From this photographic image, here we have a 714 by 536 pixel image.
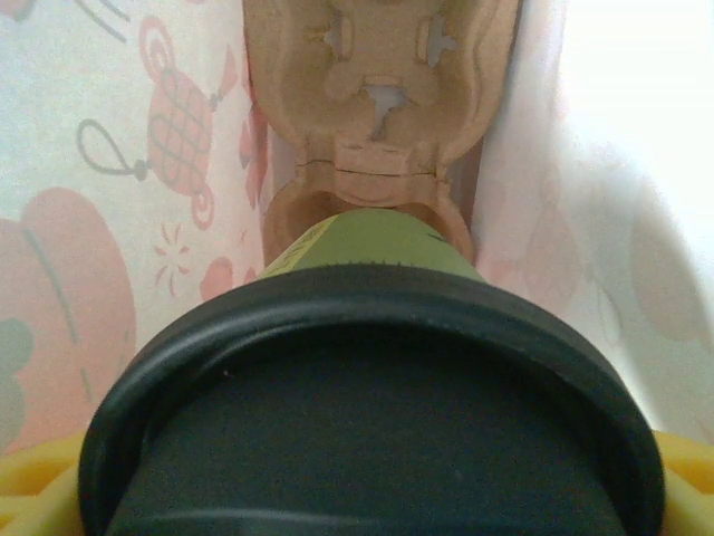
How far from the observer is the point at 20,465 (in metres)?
0.068

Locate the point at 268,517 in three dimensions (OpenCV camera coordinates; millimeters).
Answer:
(-9, 24, 43)

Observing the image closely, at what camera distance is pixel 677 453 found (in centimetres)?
6.9

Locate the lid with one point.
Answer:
[368,424]

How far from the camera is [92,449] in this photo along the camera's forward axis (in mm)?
64

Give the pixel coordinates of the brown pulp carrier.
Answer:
[379,78]

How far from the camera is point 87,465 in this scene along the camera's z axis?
6.5 cm

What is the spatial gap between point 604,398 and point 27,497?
3.10 inches

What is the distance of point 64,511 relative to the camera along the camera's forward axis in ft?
0.191

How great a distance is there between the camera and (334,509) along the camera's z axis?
4.2 cm

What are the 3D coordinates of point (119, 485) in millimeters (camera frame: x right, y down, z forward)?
(-36, 32, 64)

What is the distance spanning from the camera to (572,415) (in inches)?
2.46

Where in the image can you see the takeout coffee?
[374,240]

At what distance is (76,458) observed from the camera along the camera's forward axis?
71mm
